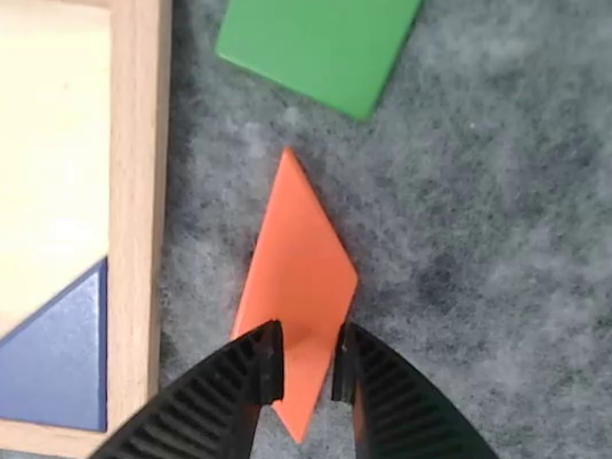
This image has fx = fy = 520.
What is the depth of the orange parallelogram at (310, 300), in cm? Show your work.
Physical span ≈ 2.6 cm
Endpoints: (245, 282), (347, 311)
Span in pixels = √((347 - 245)² + (311 - 282)²) = 106 px
Depth = focal length · physical span / span in pixels = 520 · 2.6 / 106 = 12.8 cm
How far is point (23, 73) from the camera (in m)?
0.12
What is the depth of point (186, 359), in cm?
14.3
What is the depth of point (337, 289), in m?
0.13
